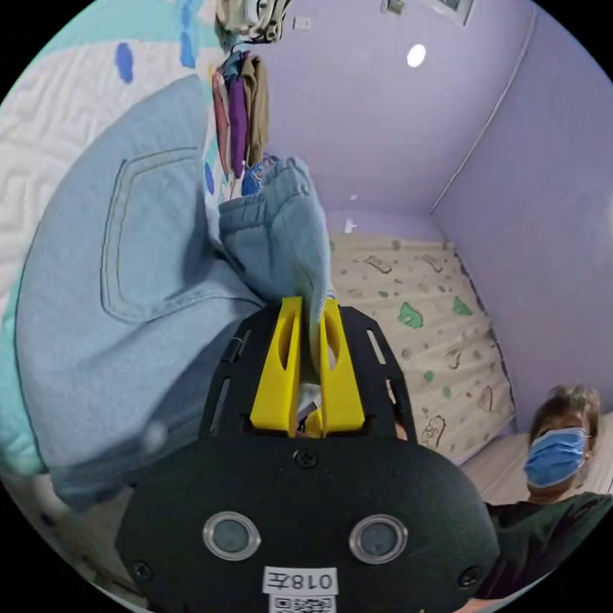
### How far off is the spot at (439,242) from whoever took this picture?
Estimated at 218.3cm.

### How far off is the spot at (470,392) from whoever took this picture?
Estimated at 147.3cm.

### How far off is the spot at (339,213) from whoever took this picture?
Estimated at 221.1cm.

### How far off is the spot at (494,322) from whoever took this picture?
Estimated at 180.5cm.

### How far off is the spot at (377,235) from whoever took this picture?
Estimated at 207.4cm.

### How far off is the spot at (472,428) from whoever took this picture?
Estimated at 132.7cm.

